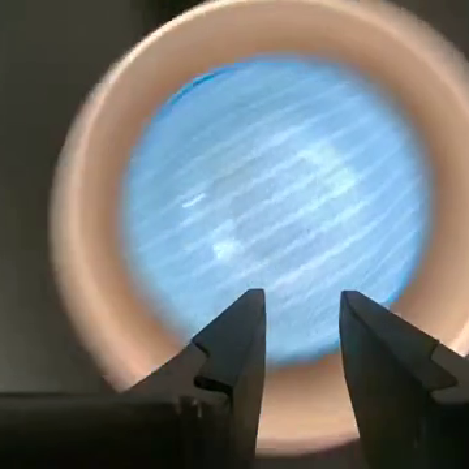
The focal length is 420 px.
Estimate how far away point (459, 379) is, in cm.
6.1
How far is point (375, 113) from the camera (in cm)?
21.3
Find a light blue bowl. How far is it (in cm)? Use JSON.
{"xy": [314, 184], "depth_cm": 21.9}
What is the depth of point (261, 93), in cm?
21.5
